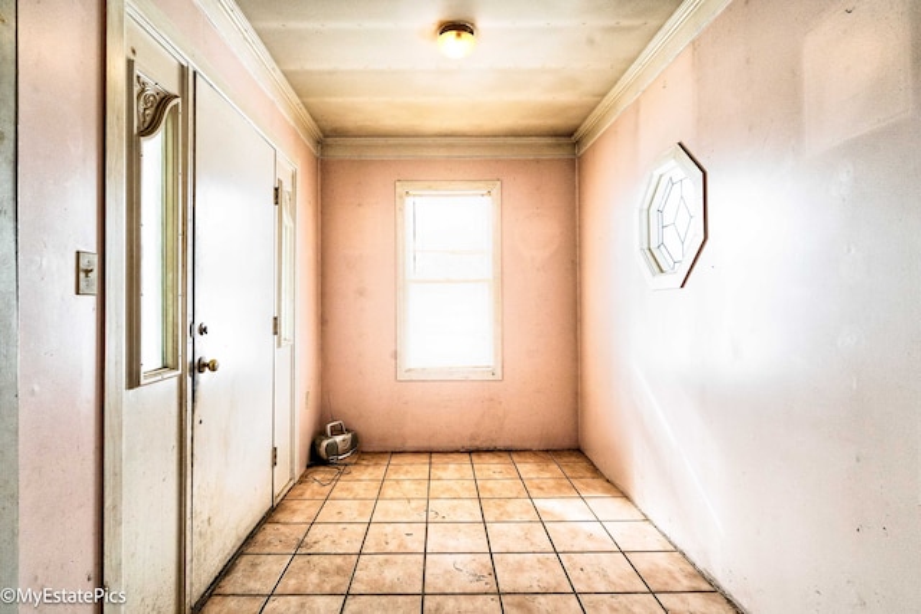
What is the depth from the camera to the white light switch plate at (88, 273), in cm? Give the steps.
Edges: (87, 251), (86, 295)
Real size parallel to the image plane ≈ 12.8 cm
Size in pixels = √((87 − 86)² + (295 − 251)²) = 44 px
Focal length ≈ 460 px
Distance from the camera = focal length × real size ÷ size in pixels = 460 × 12.8 ÷ 44 = 133.8 cm
